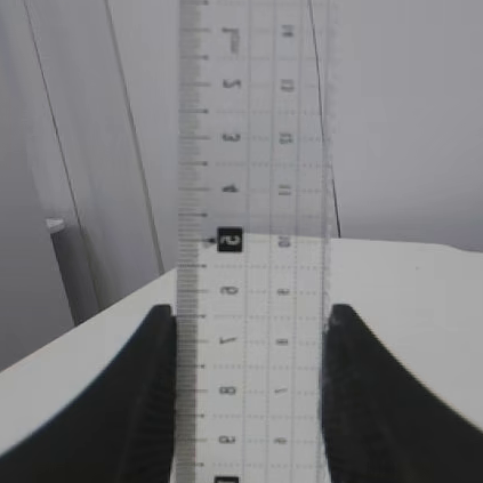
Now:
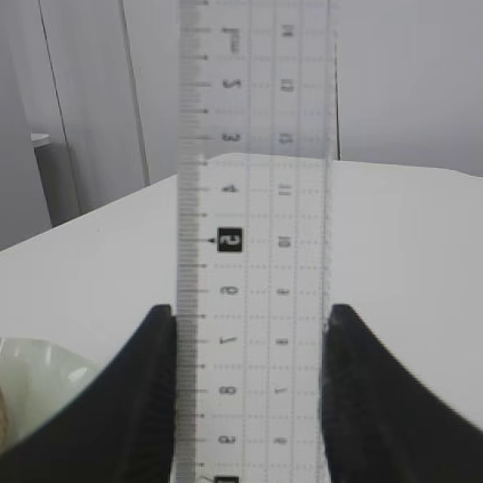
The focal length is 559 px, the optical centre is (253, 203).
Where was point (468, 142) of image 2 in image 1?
[459, 217]
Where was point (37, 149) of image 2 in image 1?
[53, 235]
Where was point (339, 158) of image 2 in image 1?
[340, 235]
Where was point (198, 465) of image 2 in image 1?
moved
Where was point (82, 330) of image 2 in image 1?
hidden
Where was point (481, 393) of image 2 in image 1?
out of view
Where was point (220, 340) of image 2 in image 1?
moved
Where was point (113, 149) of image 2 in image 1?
[126, 231]
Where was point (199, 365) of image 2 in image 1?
moved
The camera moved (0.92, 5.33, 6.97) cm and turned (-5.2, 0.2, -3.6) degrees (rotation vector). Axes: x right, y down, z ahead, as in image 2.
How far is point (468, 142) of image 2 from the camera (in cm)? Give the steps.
In image 1: (459, 217)
Lens distortion: small
Without the rotation = (459, 217) rotated by (5.2, -0.2, 3.6) degrees = (457, 179)
Parallax in y = 179 - 142 = 37 px
Pixels from centre = 179 - 203 = -24 px
Depth = (focal length * move down - pixels from centre * move ahead) / parallax = (559 * 5.33 - (-24) * 6.97) / 37 = (2979.47 - (-167.28)) / 37 = 3146.75 / 37 = 85.0 cm
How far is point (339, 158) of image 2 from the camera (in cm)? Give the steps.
In image 1: (340, 235)
Lens distortion: small
Without the rotation = (340, 235) rotated by (5.2, -0.2, 3.6) degrees = (337, 190)
Parallax in y = 190 - 158 = 32 px
Pixels from centre = 190 - 203 = -13 px
Depth = (focal length * move down - pixels from centre * move ahead) / parallax = (559 * 5.33 - (-13) * 6.97) / 32 = (2979.47 - (-90.61)) / 32 = 3070.08 / 32 = 95.9 cm
